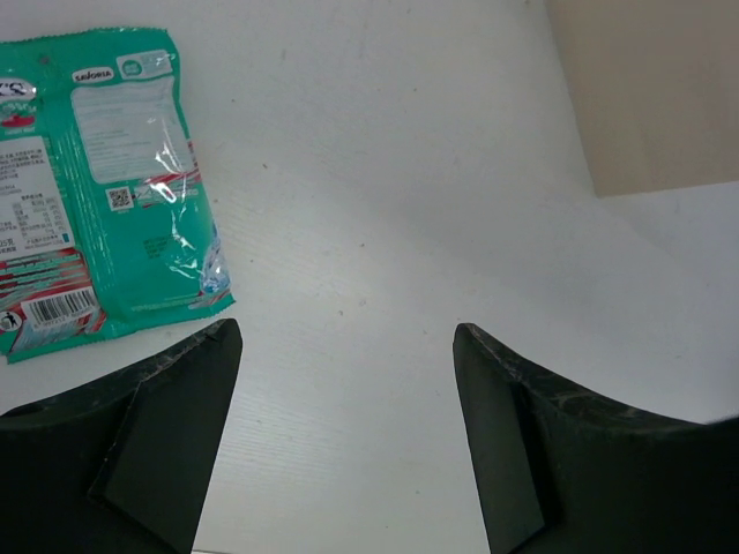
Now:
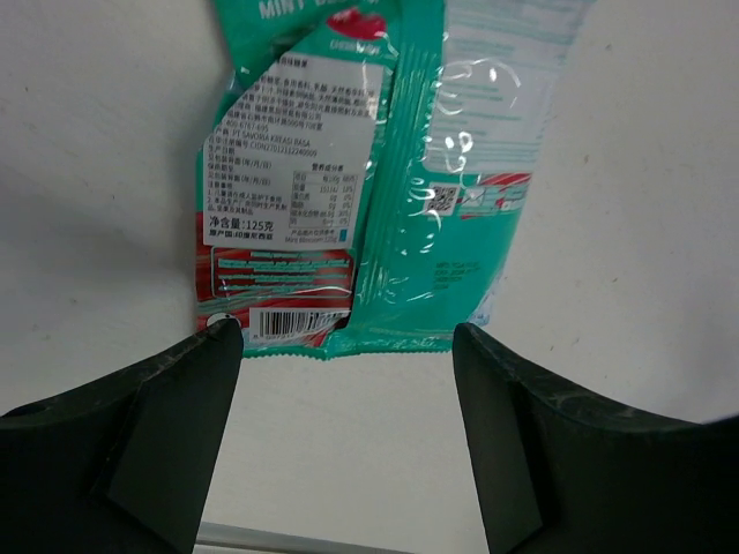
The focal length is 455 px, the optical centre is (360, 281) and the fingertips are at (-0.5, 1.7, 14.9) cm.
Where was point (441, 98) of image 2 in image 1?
[87, 143]
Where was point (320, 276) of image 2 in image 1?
[63, 269]
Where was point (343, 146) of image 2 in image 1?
[36, 182]
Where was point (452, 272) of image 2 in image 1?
[157, 245]
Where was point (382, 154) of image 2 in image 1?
[65, 181]
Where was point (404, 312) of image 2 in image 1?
[144, 285]
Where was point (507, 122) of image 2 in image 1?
[141, 145]
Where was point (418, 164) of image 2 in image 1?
[91, 181]
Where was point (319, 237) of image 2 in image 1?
[48, 241]
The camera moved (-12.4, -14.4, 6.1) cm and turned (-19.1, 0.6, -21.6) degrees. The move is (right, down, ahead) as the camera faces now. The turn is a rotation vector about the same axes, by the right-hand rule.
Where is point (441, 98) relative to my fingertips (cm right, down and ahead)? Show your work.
Match in image 1: (87, 143)
Lens distortion: small
Without the rotation = (87, 143) rotated by (19.1, -0.6, 21.6) degrees = (136, -172)
Disparity in x = 136 - 441 = -305 px
Pixels from centre = 136 - 360 = -224 px
Depth = (focal length * move right - pixels from centre * move ahead) / disparity = (455 * (-12.4) - (-224) * 6.1) / (-305) = (-5642 - (-1366.4)) / (-305) = -4275.6 / (-305) = 14.0 cm
Right of the camera = (x - centre x) * depth / focal length = (441 - 360) * 14.0 / 455 = 2.5 cm
Down from the camera = (y - centre y) * depth / focal length = (98 - 281) * 14.0 / 455 = -5.6 cm
From the fingertips = (right, down, depth) - fingertips = (2.5, -5.6, 14.0) - (-0.5, 1.7, 14.9) = (3.0, -7.3, -0.9) cm
Between the fingers? no
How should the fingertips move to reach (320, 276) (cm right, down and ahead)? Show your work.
Match in image 1: (63, 269)
Lens distortion: small
Without the rotation = (63, 269) rotated by (19.1, -0.6, 21.6) degrees = (81, -15)
Disparity in y = -15 - 276 = -291 px
Pixels from centre = -15 - 281 = -296 px
Depth = (focal length * move down - pixels from centre * move ahead) / disparity = (455 * (-14.4) - (-296) * 6.1) / (-291) = (-6552 - (-1805.6)) / (-291) = -4746.4 / (-291) = 16.3 cm
Right of the camera = (x - centre x) * depth / focal length = (320 - 360) * 16.3 / 455 = -1.4 cm
Down from the camera = (y - centre y) * depth / focal length = (276 - 281) * 16.3 / 455 = -0.2 cm
From the fingertips = (right, down, depth) - fingertips = (-1.4, -0.2, 16.3) - (-0.5, 1.7, 14.9) = (-0.9, -1.9, 1.4) cm
Between the fingers? no
